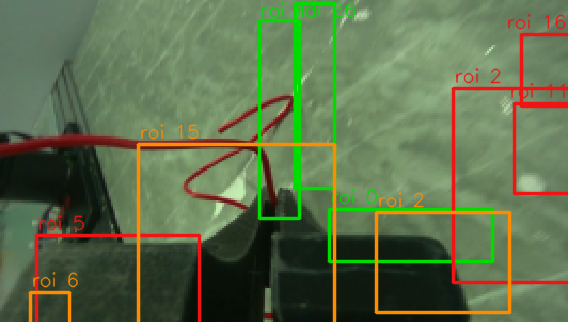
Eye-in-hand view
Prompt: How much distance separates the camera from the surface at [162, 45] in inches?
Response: Approximately 11.9 in

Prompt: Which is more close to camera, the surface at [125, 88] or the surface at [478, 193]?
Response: The surface at [478, 193]

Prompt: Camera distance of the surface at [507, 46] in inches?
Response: Approximately 4.4 in

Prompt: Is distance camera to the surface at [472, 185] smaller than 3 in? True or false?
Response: False

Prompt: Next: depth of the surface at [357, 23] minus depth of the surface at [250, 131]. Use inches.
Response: Approximately -1.3 in

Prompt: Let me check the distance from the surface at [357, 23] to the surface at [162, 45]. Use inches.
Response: Approximately 8.9 in

